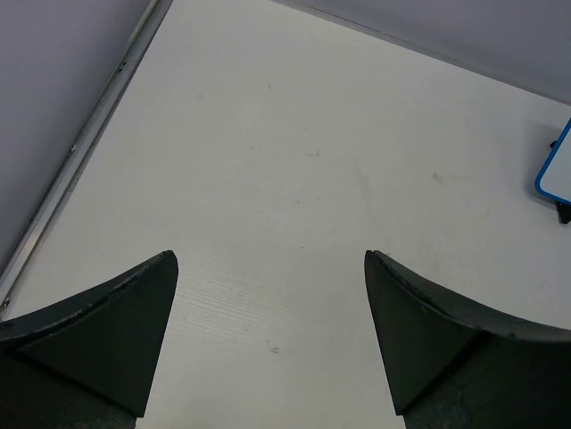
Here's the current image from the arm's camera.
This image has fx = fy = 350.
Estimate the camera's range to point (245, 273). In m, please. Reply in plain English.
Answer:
The z-distance from the camera to point (245, 273) is 0.428 metres.
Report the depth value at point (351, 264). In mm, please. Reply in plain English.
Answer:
Point (351, 264) sits 460 millimetres from the camera.
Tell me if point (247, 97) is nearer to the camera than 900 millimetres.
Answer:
yep
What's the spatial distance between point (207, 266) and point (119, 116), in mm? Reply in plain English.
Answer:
Taking depth into account, point (207, 266) and point (119, 116) are 239 millimetres apart.
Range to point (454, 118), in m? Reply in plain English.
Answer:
The distance from the camera to point (454, 118) is 0.594 metres.
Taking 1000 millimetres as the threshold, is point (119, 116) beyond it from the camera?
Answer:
nope
